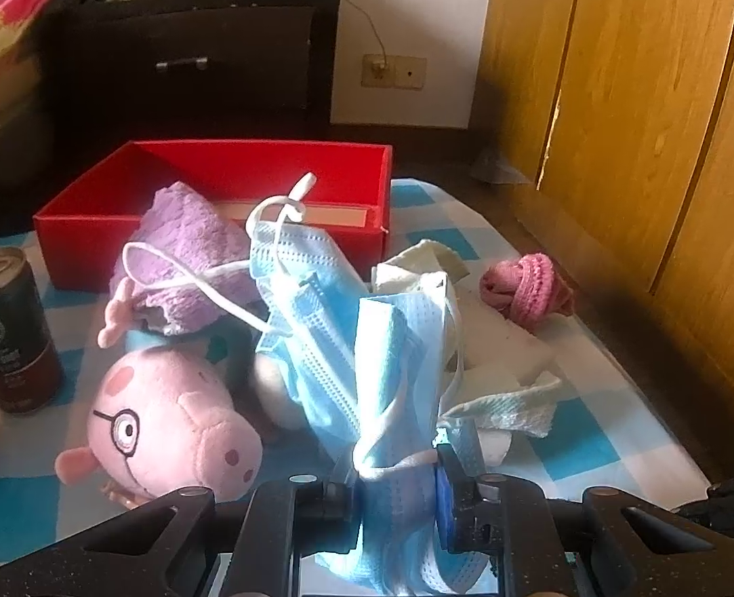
**Can the camera see the dark cabinet right now?**
yes

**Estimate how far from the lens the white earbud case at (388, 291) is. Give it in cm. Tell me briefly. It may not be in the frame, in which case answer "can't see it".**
can't see it

**Please tell me the depth of the pink pig plush as seen from the camera. Give it in cm. Tell me briefly. It may not be in the frame, in which case answer "can't see it".**
I'd say 18.7 centimeters.

**Can you tell how far the red box at (199, 169) is from the camera, in cm? Tell me briefly. It may not be in the frame, in which case answer "can't see it".**
49.4 centimeters or so.

